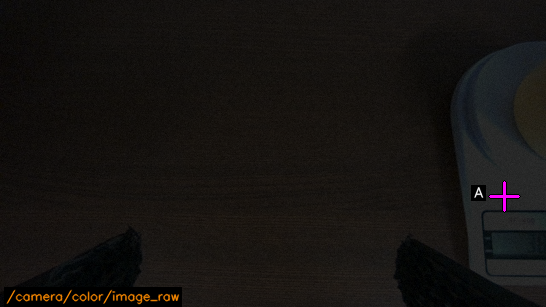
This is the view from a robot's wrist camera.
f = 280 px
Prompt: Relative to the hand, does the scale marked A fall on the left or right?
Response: right

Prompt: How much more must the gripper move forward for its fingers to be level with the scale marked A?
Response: 13.0 cm

